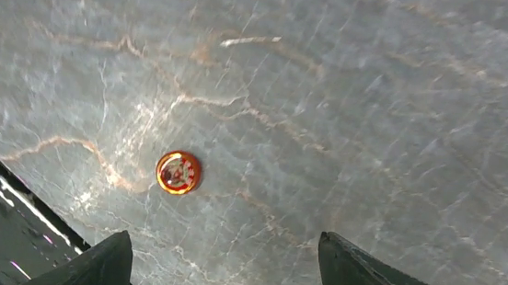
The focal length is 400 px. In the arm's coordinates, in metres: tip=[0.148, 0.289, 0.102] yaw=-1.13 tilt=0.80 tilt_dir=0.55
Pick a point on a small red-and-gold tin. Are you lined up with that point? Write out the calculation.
Small red-and-gold tin: pixel (179, 164)
Going straight down, the gripper lands at: (243, 209)
Gap right in the picture ≈ -0.036 m
Gap up in the picture ≈ 0.027 m
Picture right, in the arm's axes = (cos(yaw), sin(yaw)) = (cos(-1.13), sin(-1.13)) = (0.427, -0.904)
Picture up, in the arm's axes = (-sin(yaw), cos(yaw)) = (0.904, 0.427)
Move = gap right · picture right + gap up · picture up = -0.036 · (0.427, -0.904) + 0.027 · (0.904, 0.427) = (0.009, 0.044) m
Goal = tip + move = (0.148, 0.289) + (0.009, 0.044) = (0.157, 0.333) m
Distance to move = √(0.009² + 0.044²) = 0.045 m
Lined up (within 0.02 m)? 0.045 ≥ 0.02, so no
